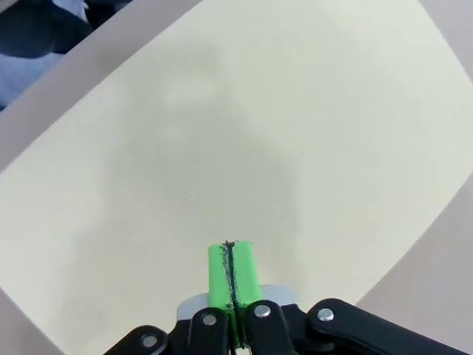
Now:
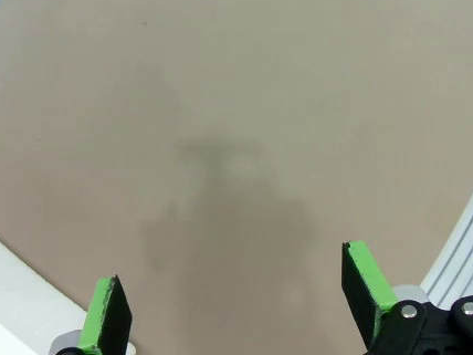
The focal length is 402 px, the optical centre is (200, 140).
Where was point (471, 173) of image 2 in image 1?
out of view
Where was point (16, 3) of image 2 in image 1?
[27, 125]
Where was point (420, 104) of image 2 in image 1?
[429, 331]
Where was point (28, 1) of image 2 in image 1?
[45, 128]
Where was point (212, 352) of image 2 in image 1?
out of view
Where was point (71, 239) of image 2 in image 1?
out of view
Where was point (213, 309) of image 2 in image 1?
out of view
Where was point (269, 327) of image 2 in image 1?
out of view
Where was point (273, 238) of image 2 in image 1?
out of view
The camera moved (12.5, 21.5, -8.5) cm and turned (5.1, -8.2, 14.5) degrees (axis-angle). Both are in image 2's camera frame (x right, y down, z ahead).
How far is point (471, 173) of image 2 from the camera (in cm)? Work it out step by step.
Match in image 1: out of view, so can't triangulate
Depth ≈ 39.7 cm
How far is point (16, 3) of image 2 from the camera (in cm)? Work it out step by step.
Match in image 1: (27, 125)
Lens distortion: too large to triangulate
Depth ≈ 43.5 cm
